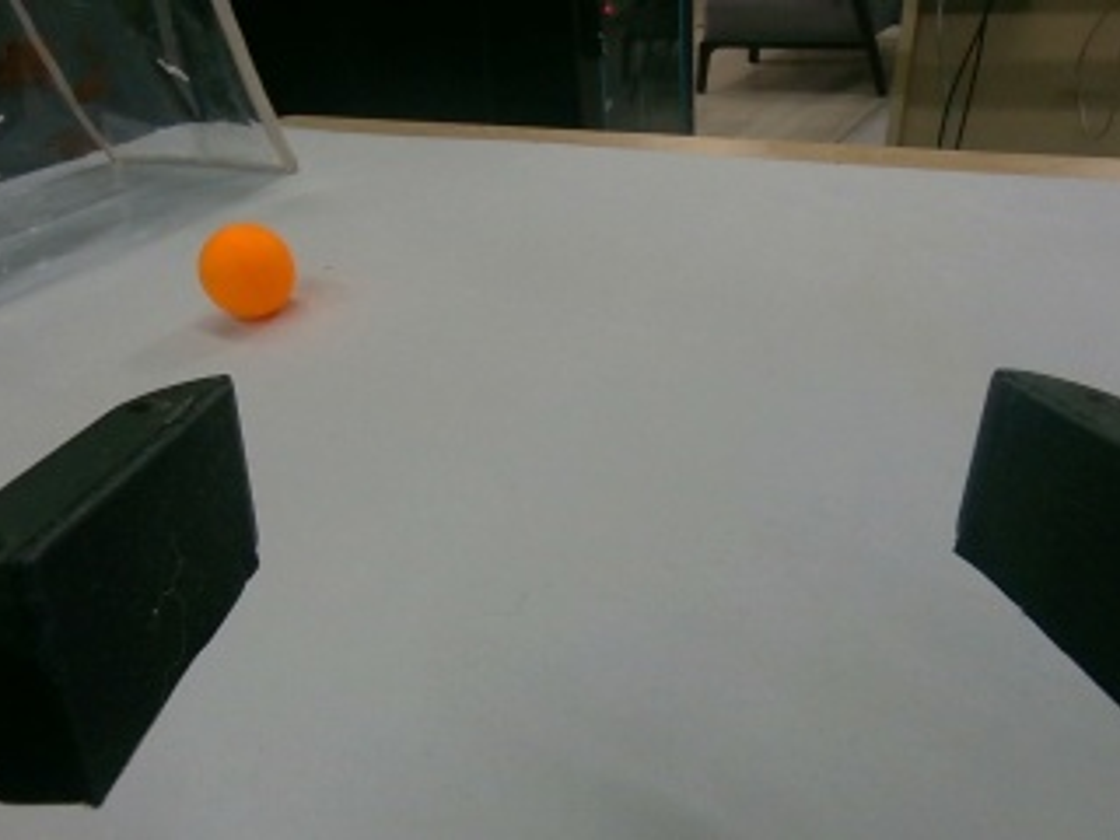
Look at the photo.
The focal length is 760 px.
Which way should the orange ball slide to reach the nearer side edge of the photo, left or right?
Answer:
left
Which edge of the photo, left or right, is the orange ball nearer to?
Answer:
left
